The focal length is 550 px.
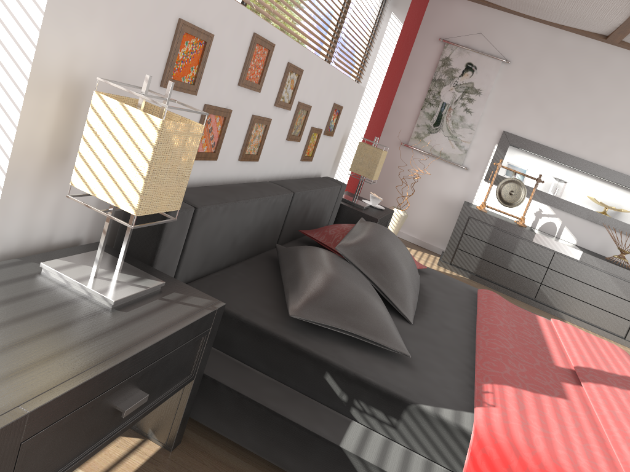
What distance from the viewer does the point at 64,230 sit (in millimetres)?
1427

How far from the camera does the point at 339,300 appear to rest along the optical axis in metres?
1.77

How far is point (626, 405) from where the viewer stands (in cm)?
201

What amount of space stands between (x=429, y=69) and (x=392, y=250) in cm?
356

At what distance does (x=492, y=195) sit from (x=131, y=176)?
4739 mm

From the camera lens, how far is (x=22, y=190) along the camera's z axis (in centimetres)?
123

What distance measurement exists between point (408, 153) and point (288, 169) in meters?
2.88

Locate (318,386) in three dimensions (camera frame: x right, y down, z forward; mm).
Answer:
(10, 445, 1608)

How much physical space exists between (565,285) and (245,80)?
3.78 m

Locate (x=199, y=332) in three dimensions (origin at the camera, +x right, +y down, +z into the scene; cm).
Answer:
(-28, 23, 132)

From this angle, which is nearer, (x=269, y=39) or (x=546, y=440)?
(x=546, y=440)

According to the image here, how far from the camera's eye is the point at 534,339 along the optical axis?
250 cm

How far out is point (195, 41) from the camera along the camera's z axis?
163cm

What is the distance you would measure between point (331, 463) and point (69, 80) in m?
1.14

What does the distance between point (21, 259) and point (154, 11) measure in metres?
0.70

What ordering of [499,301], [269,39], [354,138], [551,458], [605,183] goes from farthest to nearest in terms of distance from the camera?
[605,183], [354,138], [499,301], [269,39], [551,458]

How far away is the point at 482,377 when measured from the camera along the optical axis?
6.02 feet

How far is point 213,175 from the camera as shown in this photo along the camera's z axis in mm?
2109

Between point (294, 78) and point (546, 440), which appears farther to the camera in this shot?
point (294, 78)

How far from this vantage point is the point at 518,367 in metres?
2.03

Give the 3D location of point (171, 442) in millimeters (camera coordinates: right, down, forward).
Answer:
(-386, 556, 1466)

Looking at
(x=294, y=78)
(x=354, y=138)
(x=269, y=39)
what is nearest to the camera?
(x=269, y=39)

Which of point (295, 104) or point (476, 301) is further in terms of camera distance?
point (476, 301)
